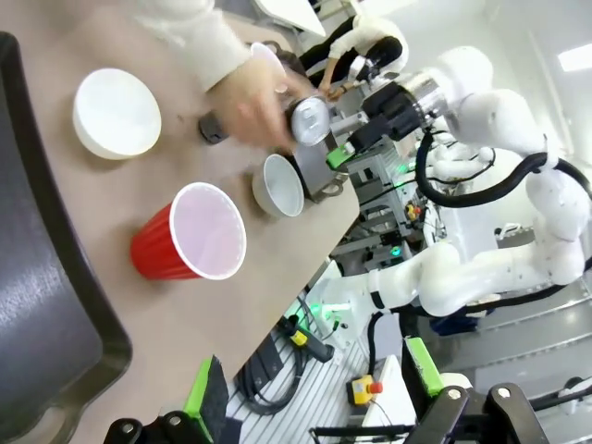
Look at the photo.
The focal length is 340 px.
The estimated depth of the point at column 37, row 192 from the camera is 267 millimetres.
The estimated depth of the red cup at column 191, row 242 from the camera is 365 millimetres.
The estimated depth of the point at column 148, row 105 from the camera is 377 millimetres.
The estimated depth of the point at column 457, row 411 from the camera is 72 millimetres.
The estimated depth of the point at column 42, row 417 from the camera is 208 millimetres.
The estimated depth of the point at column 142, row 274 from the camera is 369 millimetres.
